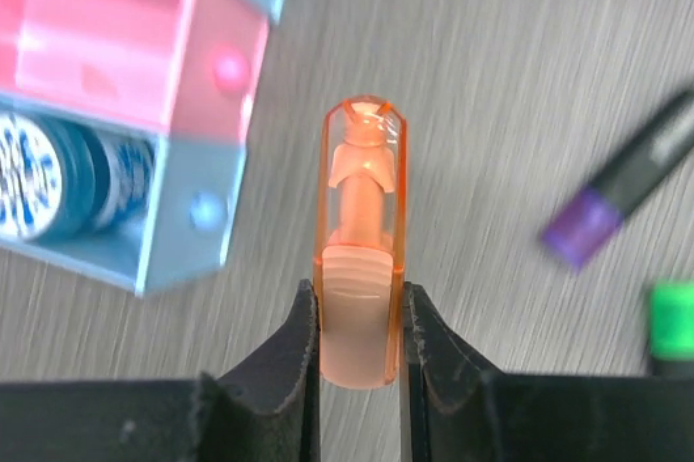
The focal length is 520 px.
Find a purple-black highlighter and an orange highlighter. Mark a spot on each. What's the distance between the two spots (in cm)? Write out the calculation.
Purple-black highlighter: at (631, 174), depth: about 24.7 cm
Orange highlighter: at (360, 216), depth: about 12.7 cm
Difference in the image plane: about 12.9 cm
Depth difference = 24.7 - 12.7 = 12.0 cm
Straight-line distance = sqrt(difference in the image plane^2 + depth difference^2) = sqrt(12.9^2 + 12.0^2) = 17.6 cm
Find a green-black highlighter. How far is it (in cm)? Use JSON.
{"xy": [681, 323], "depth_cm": 24.5}
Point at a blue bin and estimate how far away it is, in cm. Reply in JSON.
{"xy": [183, 229], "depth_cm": 25.5}
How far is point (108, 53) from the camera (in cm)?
31.3
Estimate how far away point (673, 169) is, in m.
0.246
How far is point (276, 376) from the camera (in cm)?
8.2
